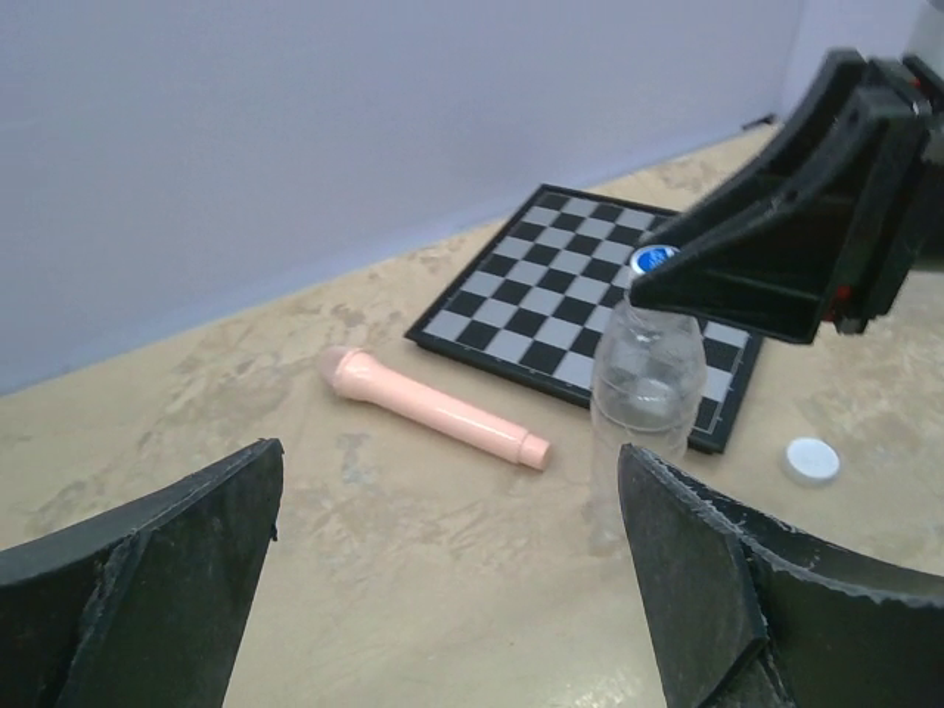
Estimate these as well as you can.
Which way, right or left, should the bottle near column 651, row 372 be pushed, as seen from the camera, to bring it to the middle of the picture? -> Left.
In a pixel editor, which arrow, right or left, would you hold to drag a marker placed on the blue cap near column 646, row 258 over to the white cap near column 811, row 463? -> Right.
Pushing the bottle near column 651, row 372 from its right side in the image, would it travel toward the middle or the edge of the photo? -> The middle.
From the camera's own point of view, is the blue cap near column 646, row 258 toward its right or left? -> Right.
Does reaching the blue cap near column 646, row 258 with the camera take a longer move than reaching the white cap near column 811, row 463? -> No.
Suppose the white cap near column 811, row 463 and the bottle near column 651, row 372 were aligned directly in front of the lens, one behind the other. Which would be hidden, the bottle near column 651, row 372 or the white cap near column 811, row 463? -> The white cap.
